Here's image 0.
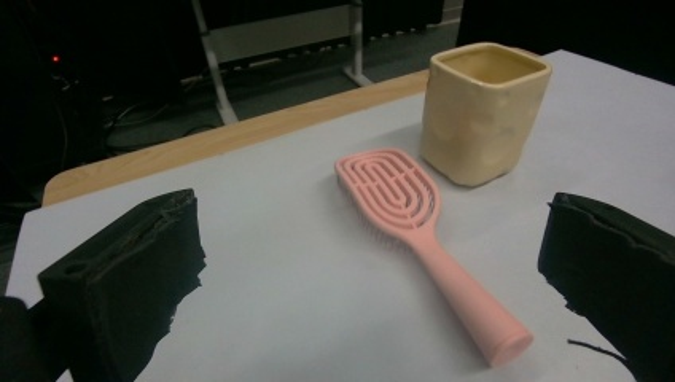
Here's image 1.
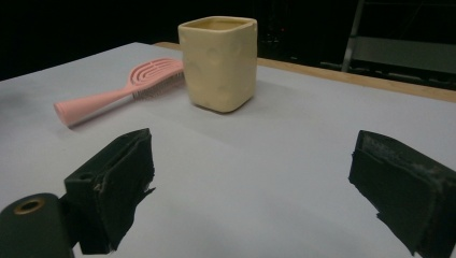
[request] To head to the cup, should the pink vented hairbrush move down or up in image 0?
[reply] up
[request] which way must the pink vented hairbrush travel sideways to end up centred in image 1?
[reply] right
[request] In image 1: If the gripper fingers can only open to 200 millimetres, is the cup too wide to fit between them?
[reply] no
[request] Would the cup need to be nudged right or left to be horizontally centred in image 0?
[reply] left
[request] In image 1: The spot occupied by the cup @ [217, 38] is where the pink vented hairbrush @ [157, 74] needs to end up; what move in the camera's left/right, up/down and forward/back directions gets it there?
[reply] 100 millimetres to the right, 15 millimetres up, 111 millimetres back
